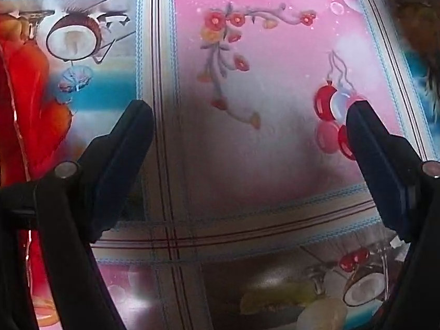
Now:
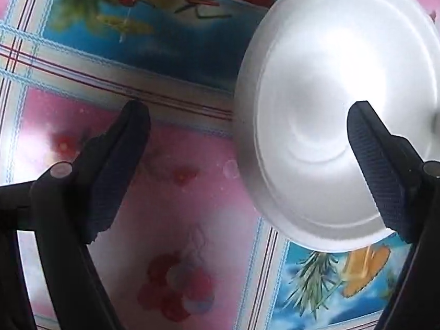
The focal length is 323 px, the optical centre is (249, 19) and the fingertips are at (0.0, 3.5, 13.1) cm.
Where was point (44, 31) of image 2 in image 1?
out of view
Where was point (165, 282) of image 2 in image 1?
[332, 116]
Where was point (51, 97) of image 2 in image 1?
out of view
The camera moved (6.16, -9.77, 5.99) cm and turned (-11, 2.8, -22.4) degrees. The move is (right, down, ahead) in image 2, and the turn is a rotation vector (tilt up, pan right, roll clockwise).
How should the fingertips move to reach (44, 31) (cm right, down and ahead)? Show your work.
Match in image 1: out of view, so can't triangulate
Depth: about 12.4 cm
Right of the camera: about -9.3 cm
Down from the camera: about 0.5 cm
Offset = (right, down, depth) - fingertips = (-9.3, 0.5, 12.4) - (0.0, 3.5, 13.1) = (-9.3, -3.0, -0.7) cm
Between the fingers? no
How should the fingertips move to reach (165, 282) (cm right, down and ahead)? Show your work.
Match in image 1: (332, 116)
Lens distortion: too large to triangulate
Depth: about 11.6 cm
Right of the camera: about -4.2 cm
Down from the camera: about 13.0 cm
Offset = (right, down, depth) - fingertips = (-4.2, 13.0, 11.6) - (0.0, 3.5, 13.1) = (-4.2, 9.5, -1.5) cm
Between the fingers? no
